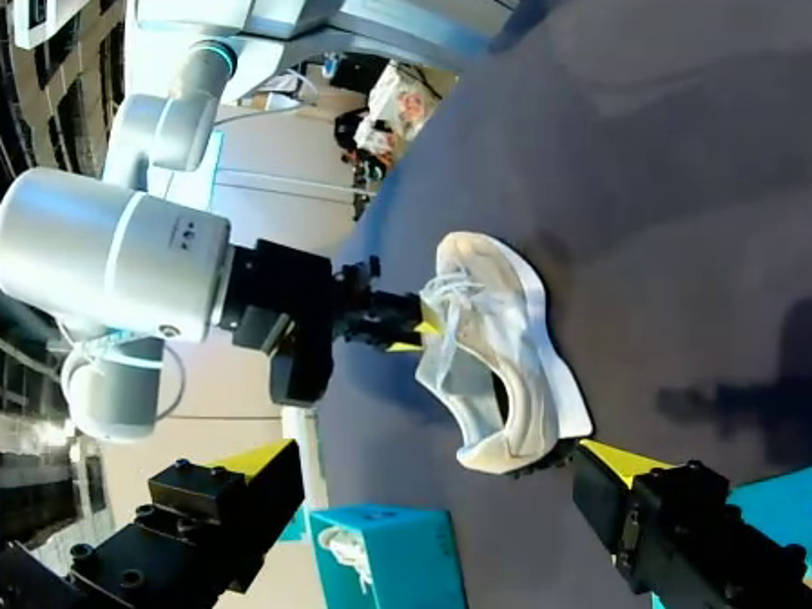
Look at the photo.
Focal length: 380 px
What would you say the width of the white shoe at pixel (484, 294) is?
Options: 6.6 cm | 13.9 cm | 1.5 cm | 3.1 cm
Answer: 13.9 cm
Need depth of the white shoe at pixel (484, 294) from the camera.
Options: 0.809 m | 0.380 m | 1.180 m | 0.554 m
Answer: 0.380 m
